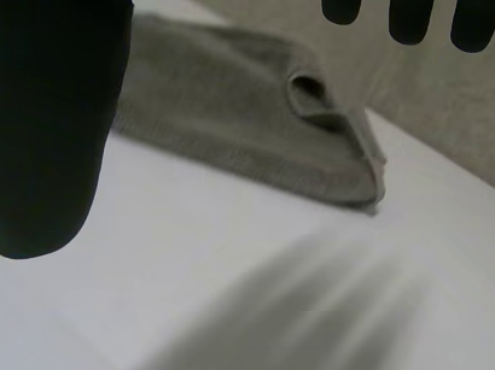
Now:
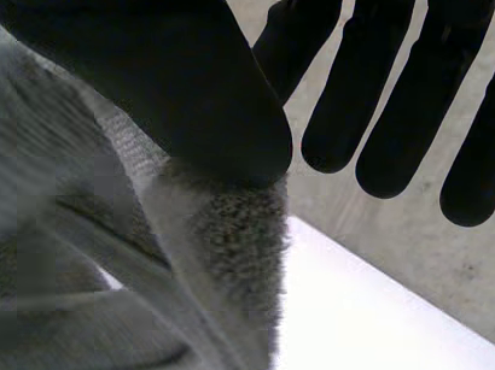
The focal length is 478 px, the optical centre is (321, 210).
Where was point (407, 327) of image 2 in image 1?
[455, 195]
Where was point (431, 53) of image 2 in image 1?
moved
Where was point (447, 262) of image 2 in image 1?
out of view
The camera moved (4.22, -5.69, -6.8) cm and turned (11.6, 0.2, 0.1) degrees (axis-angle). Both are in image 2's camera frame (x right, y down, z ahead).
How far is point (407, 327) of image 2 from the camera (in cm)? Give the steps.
Match in image 1: (455, 195)
Lens distortion: small
Without the rotation = (455, 195) rotated by (-11.6, -0.2, -0.1) degrees = (455, 292)
Disparity in x = 455 − 407 = 48 px
Pixels from centre = 455 − 321 = 134 px
Depth = (focal length × move right − pixels from centre × move ahead) / disparity = (478 × 4.22 − 134 × (-6.8)) / 48 = (2017.16 − (-911.2)) / 48 = 2928.36 / 48 = 61.0 cm
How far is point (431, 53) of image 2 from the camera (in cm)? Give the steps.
Match in image 1: it moved, so can't triangulate
Depth by eye ≈ 14.3 cm
